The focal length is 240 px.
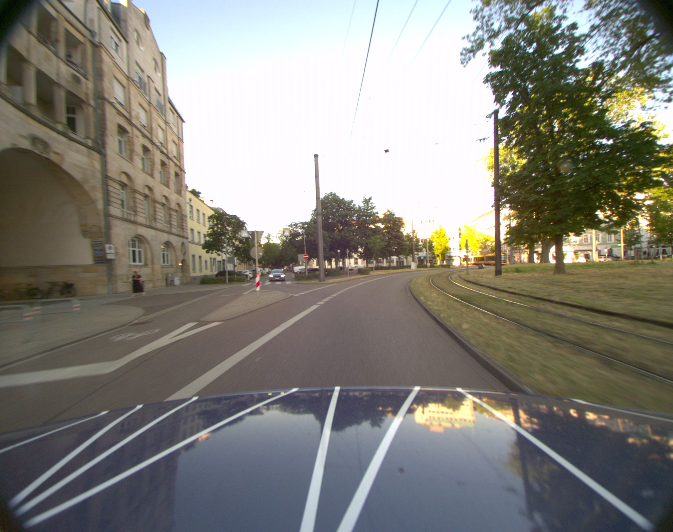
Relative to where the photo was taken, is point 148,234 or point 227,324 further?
point 148,234

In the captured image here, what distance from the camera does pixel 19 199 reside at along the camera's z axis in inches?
576

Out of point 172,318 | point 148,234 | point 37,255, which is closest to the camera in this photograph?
point 172,318

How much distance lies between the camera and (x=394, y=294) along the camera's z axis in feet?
40.9

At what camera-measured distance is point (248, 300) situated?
36.8 feet

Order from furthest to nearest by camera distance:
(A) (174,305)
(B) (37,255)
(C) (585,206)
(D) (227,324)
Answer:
(B) (37,255) > (C) (585,206) > (A) (174,305) > (D) (227,324)

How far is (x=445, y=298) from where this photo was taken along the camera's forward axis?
33.0 feet

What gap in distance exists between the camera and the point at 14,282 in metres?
15.0

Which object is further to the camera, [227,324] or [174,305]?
[174,305]

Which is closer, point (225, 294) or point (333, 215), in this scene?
point (225, 294)

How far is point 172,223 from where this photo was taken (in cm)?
2496

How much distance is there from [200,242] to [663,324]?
36.2 metres

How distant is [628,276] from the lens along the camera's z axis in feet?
36.3

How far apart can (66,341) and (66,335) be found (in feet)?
2.73

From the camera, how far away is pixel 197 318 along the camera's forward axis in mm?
8027

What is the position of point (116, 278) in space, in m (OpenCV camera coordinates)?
(-15.46, 0.70, 16.50)

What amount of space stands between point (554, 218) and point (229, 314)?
16.7 metres

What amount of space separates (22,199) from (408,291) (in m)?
24.4

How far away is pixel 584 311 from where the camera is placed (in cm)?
638

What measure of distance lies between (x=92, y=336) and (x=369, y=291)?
11.2 meters

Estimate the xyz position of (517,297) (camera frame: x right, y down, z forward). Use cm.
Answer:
(697, 112, 915)

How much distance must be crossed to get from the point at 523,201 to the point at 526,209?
1.66 meters

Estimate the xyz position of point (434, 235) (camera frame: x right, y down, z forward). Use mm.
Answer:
(24429, -8456, 59781)
